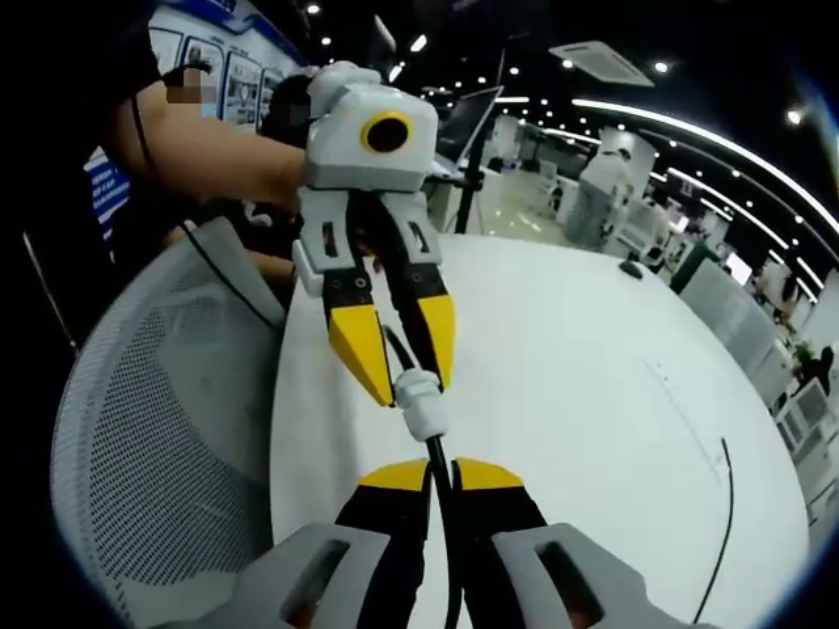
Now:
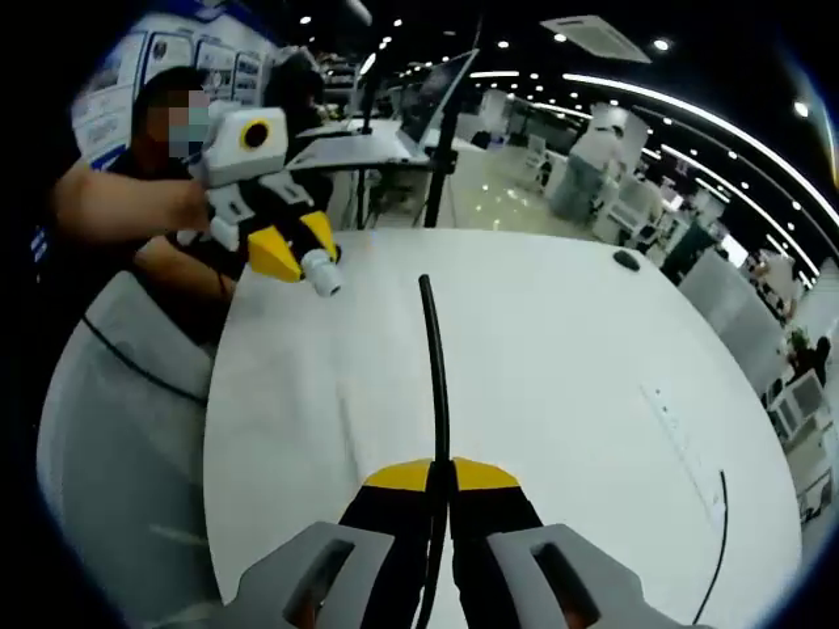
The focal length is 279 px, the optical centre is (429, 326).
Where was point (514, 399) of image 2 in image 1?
[539, 352]
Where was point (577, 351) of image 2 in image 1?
[587, 328]
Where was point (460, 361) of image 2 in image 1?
[496, 324]
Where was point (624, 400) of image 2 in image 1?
[628, 366]
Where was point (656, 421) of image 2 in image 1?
[657, 385]
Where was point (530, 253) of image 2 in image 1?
[546, 259]
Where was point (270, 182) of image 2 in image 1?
moved
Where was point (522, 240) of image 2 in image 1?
[539, 249]
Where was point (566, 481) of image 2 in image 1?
[587, 413]
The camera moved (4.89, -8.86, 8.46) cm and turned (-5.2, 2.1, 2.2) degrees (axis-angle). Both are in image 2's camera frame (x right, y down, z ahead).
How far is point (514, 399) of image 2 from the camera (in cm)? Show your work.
In image 1: (539, 352)
Lens distortion: small
Without the rotation = (539, 352) rotated by (5.2, -2.1, -2.2) degrees = (527, 322)
Shift in y = 322 - 399 = -77 px
Pixels from centre = 322 - 326 = -4 px
Depth = (focal length × move down - pixels from centre × move ahead) / shift = (279 × (-8.86) - (-4) × 8.46) / (-77) = (-2471.94 - (-33.84)) / (-77) = -2438.1 / (-77) = 31.7 cm
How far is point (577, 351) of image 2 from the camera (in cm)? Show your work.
In image 1: (587, 328)
Lens distortion: too large to triangulate
Estimated depth ≈ 38.8 cm
